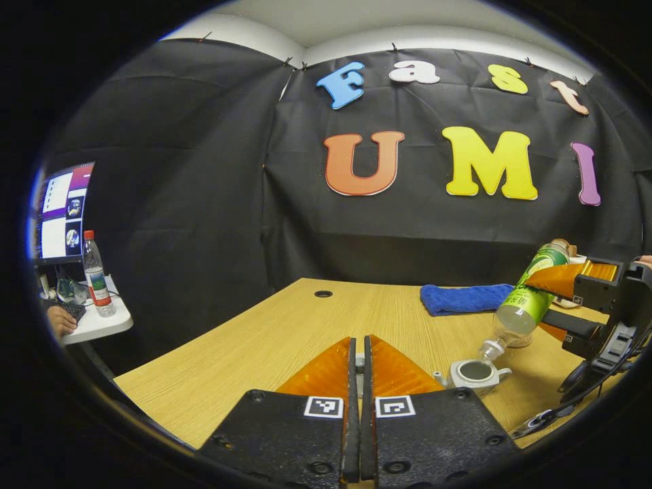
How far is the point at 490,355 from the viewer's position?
0.495ft

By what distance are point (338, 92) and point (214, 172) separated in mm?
679

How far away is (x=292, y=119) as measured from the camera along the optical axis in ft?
2.777

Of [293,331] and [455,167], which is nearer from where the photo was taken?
[293,331]

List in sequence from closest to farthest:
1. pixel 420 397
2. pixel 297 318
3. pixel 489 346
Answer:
pixel 420 397, pixel 489 346, pixel 297 318

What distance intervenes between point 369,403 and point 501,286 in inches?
26.67

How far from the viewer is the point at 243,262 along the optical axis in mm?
813

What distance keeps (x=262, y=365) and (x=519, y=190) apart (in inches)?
33.71

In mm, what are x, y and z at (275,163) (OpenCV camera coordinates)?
(-225, -390, 853)

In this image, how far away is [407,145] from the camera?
0.668 meters

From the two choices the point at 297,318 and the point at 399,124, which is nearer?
the point at 297,318

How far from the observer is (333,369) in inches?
3.89

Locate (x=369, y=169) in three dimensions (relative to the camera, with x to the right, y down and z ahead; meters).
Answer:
(0.149, -0.311, 0.734)

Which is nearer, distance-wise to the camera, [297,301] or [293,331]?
[293,331]

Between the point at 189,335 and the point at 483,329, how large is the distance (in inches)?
35.39

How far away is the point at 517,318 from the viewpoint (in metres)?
0.139

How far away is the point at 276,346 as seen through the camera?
33.1 cm

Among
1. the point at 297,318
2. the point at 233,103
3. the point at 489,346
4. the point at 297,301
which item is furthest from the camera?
the point at 233,103

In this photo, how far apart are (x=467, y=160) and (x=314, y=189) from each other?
576mm

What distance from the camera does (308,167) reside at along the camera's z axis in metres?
0.821

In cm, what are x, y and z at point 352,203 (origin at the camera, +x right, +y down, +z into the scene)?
(9.1, -16.7, 75.8)

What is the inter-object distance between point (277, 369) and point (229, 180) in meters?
0.747

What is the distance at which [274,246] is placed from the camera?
2.899 ft
